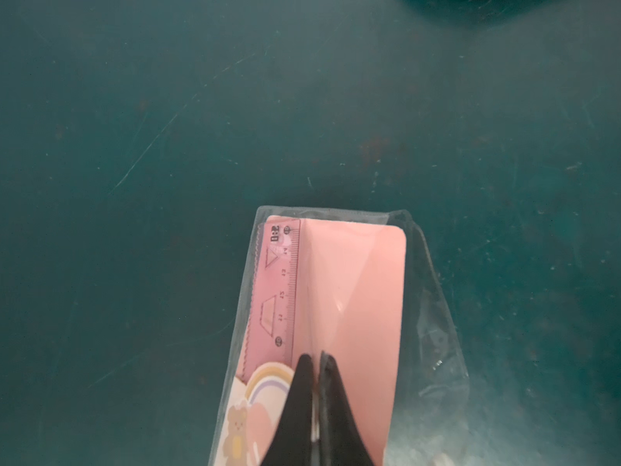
the pink ruler at [276, 291] → the tabletop at [107, 120] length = 17.5 cm
the pink ruler at [276, 291] camera depth = 10.4 cm
the tabletop at [107, 120] z distance from camera = 18.0 cm
proximity winner the spot at [494, 159] vs the spot at [337, 345] = the spot at [337, 345]
